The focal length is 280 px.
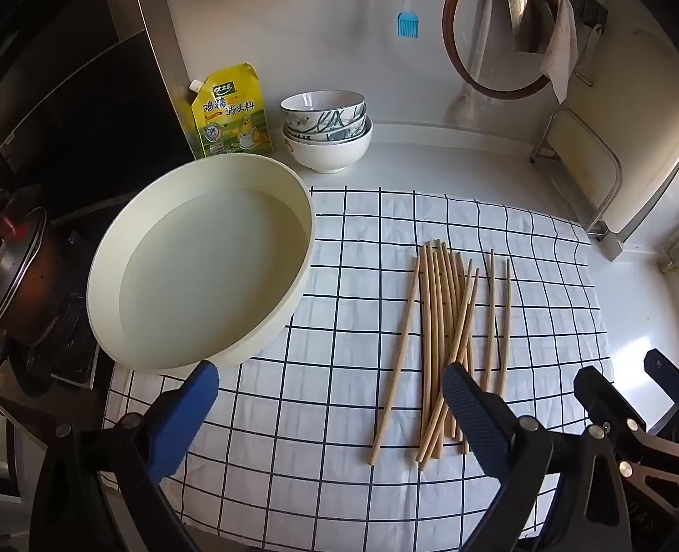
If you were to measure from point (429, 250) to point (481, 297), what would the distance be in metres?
0.088

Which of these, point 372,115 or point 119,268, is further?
point 372,115

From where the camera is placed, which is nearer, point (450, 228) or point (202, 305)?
point (202, 305)

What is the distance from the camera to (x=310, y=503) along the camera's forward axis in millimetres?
195

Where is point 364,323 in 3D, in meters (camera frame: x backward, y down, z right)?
(-0.293, 0.050, 0.026)

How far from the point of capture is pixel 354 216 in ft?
1.192

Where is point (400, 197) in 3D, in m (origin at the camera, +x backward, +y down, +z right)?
(-0.367, -0.108, 0.085)

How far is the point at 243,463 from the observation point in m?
0.215

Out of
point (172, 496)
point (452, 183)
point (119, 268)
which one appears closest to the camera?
point (172, 496)

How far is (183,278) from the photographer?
0.297 metres

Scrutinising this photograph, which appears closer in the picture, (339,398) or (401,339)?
(339,398)

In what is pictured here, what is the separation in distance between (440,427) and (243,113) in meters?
0.516

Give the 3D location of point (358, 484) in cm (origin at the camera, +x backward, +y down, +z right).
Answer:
(-20.7, 19.3, 1.9)

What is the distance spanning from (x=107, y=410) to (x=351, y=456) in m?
0.297

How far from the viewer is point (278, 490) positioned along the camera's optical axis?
0.662 ft

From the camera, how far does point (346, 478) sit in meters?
0.210

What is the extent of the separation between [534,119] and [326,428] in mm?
638

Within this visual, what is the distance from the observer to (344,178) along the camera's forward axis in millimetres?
419

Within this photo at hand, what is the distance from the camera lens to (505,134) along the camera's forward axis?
1.437 feet

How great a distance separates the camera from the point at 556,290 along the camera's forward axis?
308 millimetres

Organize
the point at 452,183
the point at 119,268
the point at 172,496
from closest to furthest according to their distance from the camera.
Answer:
the point at 172,496 → the point at 119,268 → the point at 452,183

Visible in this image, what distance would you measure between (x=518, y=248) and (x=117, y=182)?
71.1 cm

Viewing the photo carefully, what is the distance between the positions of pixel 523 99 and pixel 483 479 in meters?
0.601
